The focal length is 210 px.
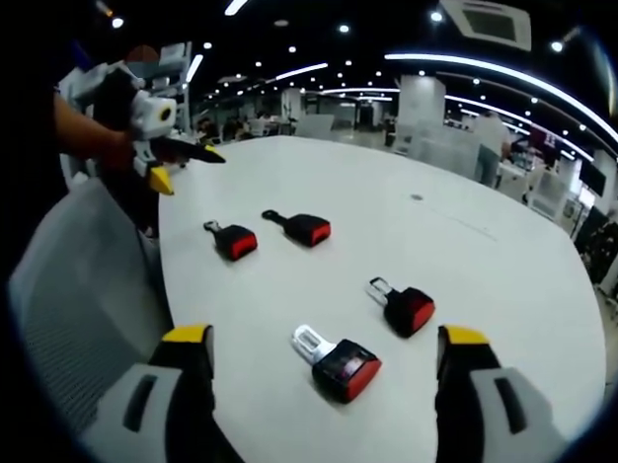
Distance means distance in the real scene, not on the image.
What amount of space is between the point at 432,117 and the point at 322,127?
3.915 metres

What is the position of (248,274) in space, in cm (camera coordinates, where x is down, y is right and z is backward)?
(5.9, -8.4, -27.4)

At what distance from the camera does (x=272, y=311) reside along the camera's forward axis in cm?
22.3

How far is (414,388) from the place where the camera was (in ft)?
0.440

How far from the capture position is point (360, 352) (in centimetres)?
15.0

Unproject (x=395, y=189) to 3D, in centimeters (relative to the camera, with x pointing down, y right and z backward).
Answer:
(-12.8, 25.7, -57.7)

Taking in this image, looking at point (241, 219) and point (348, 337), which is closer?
point (348, 337)

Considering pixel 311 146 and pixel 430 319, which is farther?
pixel 311 146

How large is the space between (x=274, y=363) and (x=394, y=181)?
0.646m

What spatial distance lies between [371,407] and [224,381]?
0.445 feet

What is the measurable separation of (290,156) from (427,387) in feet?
3.215

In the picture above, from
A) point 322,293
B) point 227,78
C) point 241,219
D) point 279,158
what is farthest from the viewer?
point 227,78

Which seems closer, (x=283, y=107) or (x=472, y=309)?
(x=472, y=309)

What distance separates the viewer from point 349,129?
5558mm

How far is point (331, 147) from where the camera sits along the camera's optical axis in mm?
1179

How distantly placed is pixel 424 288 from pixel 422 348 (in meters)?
0.096

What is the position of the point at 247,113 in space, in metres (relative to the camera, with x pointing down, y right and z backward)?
(-3.606, -1.900, -5.411)

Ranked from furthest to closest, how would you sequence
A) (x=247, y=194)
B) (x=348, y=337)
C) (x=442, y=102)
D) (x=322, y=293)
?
(x=442, y=102) > (x=247, y=194) > (x=322, y=293) > (x=348, y=337)

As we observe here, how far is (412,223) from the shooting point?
0.401 m

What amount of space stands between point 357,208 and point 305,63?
19.041ft

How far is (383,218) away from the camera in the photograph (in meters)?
0.416

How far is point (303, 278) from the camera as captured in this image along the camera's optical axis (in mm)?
269

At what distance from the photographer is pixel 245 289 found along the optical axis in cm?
25.1
